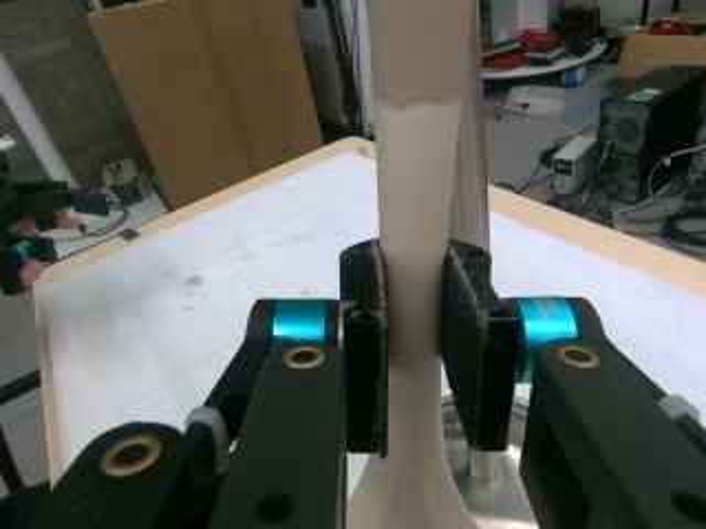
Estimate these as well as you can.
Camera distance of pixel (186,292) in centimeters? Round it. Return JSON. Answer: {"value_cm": 57}
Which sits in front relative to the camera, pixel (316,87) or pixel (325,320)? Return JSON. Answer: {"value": "pixel (325,320)"}
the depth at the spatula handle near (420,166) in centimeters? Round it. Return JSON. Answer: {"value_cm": 9}
